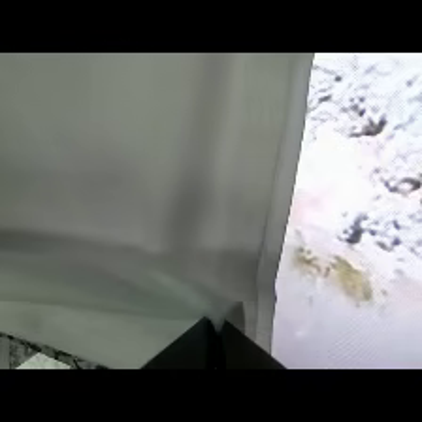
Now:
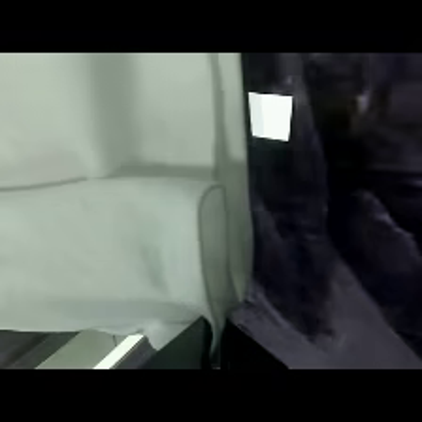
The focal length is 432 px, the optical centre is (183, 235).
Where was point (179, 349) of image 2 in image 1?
on the gripper
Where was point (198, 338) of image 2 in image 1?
on the gripper
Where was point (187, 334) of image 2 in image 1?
on the gripper
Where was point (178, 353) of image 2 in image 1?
on the gripper
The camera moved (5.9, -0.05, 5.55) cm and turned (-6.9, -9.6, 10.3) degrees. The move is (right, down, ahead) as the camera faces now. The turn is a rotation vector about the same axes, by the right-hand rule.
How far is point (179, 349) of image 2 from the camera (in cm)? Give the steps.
Match in image 1: it moves with the camera, so can't triangulate
Depth by eye ≈ 14.9 cm
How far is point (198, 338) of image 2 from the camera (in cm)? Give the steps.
Match in image 1: it moves with the camera, so can't triangulate
Depth by eye ≈ 16.3 cm
